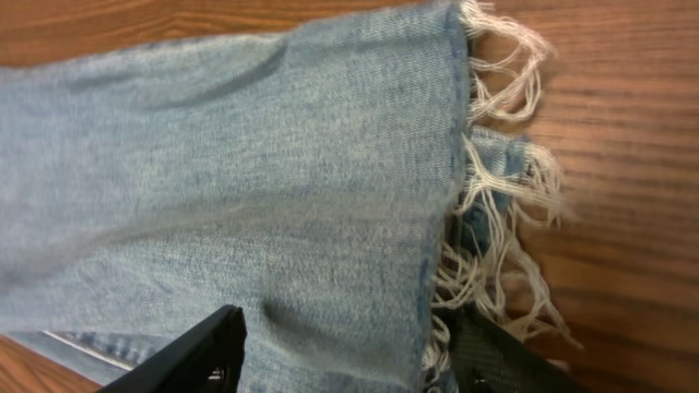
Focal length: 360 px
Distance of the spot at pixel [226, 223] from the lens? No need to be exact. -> 0.13 metres
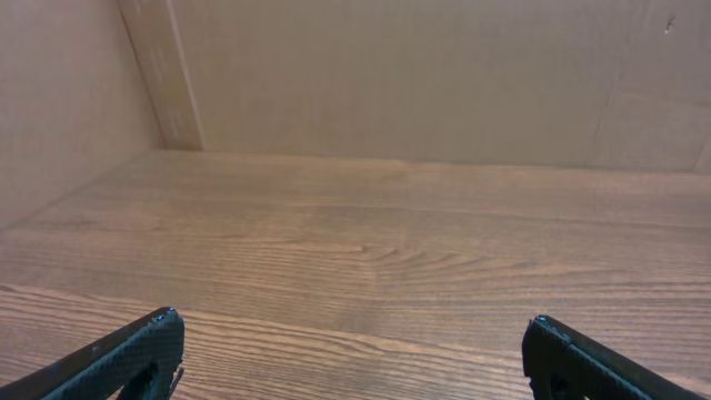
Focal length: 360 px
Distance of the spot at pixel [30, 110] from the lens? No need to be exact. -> 0.49 metres
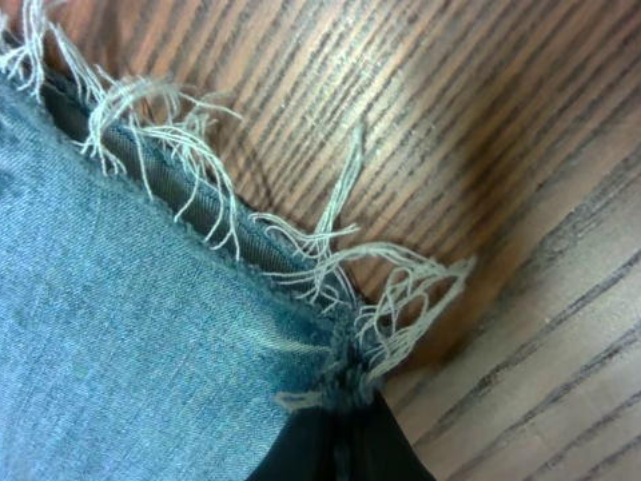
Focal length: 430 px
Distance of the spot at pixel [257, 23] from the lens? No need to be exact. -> 0.08 metres
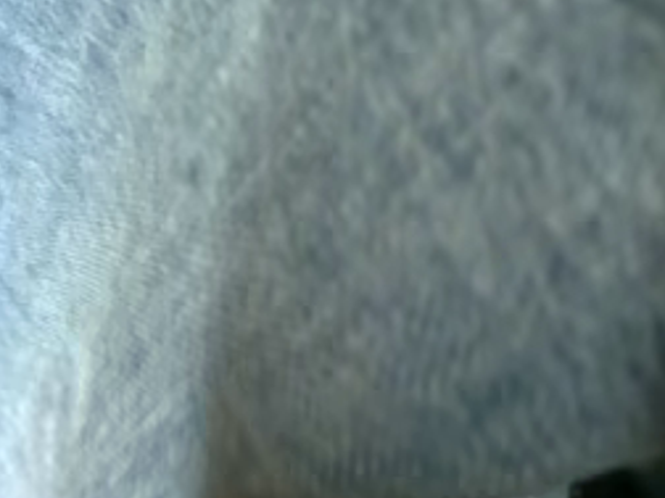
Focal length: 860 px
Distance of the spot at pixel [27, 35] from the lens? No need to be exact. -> 0.10 metres
